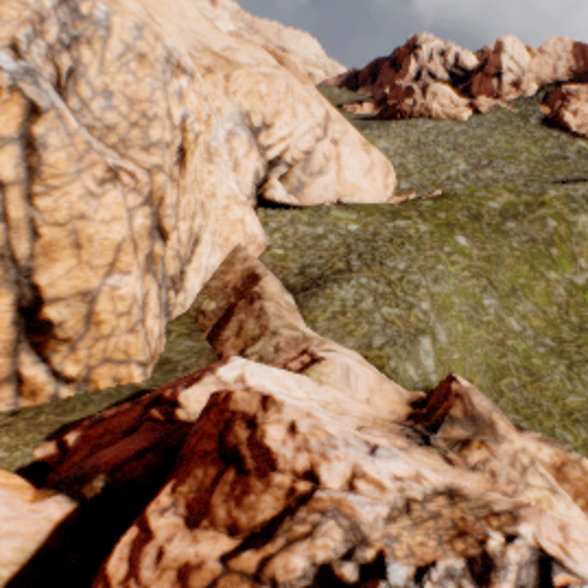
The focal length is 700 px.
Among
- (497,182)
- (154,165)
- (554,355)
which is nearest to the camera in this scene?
(154,165)

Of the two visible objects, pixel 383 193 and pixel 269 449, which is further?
pixel 383 193

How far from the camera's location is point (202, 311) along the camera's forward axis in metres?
35.5

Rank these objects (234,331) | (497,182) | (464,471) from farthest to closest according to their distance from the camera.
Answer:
(497,182) → (234,331) → (464,471)

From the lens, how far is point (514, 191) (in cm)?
5364

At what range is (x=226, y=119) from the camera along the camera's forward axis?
4166cm

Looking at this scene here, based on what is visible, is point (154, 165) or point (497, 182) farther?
point (497, 182)

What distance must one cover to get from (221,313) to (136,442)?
1293 cm

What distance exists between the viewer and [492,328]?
126 ft

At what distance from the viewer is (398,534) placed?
16022mm

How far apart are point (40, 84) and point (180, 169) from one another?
8082 mm

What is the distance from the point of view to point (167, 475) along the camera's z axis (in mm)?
20563

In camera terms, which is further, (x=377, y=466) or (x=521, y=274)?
(x=521, y=274)

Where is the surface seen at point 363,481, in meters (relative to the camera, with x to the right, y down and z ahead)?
(1.86, 4.73, 17.54)

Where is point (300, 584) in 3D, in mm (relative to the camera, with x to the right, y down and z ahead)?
(249, 6284, 15311)

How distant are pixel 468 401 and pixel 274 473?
40.9 ft

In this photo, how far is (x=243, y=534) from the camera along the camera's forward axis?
1724 centimetres

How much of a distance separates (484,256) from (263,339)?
1860 centimetres

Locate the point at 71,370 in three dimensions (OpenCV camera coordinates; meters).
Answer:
(-8.06, 2.90, 28.43)

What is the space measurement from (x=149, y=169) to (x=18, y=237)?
223 inches

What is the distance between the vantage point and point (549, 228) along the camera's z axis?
49271 mm

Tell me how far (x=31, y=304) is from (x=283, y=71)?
92.2 feet

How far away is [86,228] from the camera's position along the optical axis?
87.6ft
